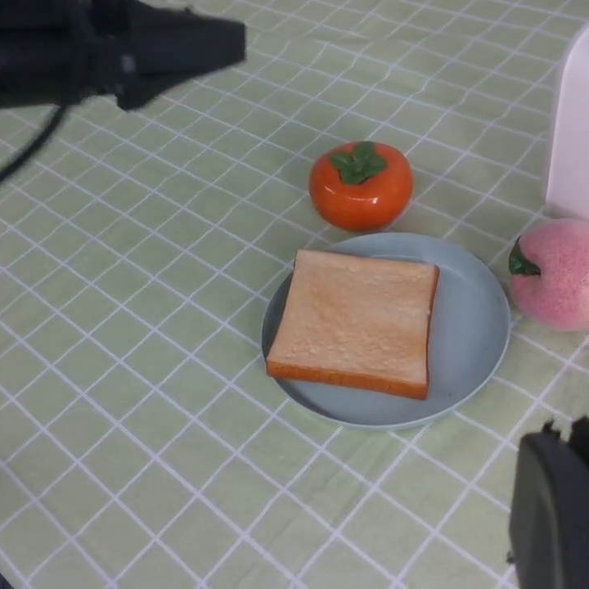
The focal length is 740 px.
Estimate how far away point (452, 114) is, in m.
0.741
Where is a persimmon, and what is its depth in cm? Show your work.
Position in the image: (361, 182)
Edges: (309, 191), (412, 181)
Apparent size = √((412 - 309)² + (191 - 181)²) = 103 px
Actual size ≈ 8.7 cm
Depth = focal length × actual size / apparent size = 740 × 8.7 / 103 = 62.5 cm
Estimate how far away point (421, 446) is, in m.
0.508
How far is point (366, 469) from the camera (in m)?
0.506
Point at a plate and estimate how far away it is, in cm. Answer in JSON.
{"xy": [471, 305], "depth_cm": 56.9}
